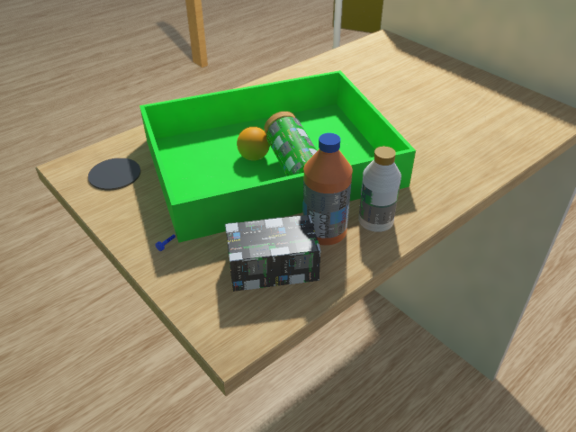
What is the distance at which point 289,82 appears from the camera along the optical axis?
108.7 cm

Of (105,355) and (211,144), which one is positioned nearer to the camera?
(211,144)

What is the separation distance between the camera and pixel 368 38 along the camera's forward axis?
141.1 cm

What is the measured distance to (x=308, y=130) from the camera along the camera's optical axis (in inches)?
42.75

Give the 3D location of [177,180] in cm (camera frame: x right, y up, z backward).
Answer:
(-19.1, 6.2, -96.6)

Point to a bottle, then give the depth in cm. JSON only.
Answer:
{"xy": [328, 190], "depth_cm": 77.9}

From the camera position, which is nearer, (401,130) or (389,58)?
(401,130)

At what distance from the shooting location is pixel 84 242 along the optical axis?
220.9cm

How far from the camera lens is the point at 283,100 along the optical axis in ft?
3.634

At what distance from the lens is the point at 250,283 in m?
0.775

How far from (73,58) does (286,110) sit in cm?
275.8

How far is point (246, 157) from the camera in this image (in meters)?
0.990

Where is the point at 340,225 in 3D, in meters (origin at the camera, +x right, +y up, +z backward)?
(0.078, -0.014, -0.832)

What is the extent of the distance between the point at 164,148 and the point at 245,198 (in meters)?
0.273

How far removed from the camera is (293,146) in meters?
0.905

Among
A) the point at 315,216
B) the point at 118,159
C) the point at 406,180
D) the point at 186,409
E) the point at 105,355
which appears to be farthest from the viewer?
the point at 105,355

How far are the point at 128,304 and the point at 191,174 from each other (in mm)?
1135

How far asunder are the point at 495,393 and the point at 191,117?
4.174ft
